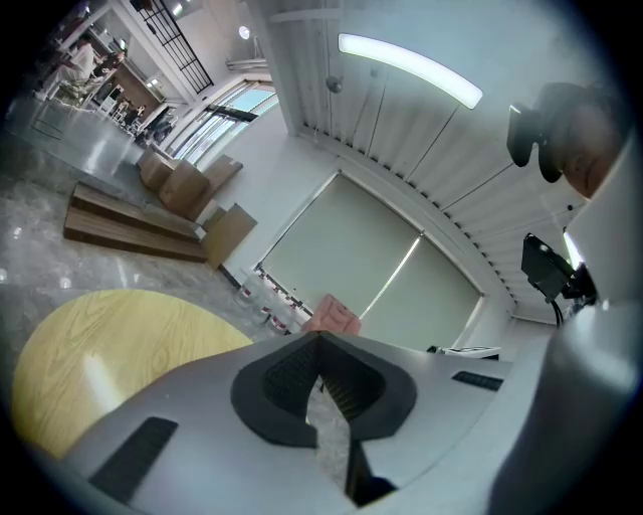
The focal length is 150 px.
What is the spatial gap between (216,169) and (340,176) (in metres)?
1.92

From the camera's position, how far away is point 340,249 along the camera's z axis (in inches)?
77.56

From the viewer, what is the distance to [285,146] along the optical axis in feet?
6.84

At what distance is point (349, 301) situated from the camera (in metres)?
1.88

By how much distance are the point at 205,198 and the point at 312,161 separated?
1.66 metres

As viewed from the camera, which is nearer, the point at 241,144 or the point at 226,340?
the point at 226,340

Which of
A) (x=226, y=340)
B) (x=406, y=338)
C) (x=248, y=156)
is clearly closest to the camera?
(x=226, y=340)

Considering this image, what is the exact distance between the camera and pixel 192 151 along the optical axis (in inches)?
106.61

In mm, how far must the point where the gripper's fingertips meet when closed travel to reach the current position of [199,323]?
392

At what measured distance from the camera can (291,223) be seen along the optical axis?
2055 millimetres

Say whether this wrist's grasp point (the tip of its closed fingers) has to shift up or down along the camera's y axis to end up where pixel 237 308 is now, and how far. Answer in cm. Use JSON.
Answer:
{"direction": "down", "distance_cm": 52.9}

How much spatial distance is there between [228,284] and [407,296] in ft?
7.88

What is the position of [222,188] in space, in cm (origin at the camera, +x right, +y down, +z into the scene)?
(-152.4, -109.6, 206.4)

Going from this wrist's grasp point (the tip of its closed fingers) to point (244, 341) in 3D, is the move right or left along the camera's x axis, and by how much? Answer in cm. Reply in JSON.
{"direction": "left", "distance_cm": 23.0}

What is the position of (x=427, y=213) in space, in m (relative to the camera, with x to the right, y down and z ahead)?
(1.436, -0.571, 1.698)

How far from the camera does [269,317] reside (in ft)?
5.30

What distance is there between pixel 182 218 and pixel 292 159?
1.80 m

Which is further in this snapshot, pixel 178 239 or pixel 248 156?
pixel 248 156

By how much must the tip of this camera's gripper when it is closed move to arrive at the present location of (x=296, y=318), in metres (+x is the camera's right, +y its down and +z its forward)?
(-0.266, 0.692, 1.648)

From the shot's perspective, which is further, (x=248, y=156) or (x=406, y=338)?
(x=248, y=156)

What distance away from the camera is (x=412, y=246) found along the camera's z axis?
1.91m

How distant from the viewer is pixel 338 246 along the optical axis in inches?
77.86

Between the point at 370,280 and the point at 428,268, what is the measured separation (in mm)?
885

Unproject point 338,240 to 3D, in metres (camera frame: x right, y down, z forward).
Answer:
(0.265, -0.216, 1.988)

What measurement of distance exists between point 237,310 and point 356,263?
5.046ft

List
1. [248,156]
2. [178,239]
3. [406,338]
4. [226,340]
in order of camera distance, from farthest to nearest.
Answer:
[248,156] → [406,338] → [178,239] → [226,340]

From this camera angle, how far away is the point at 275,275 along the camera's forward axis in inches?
78.17
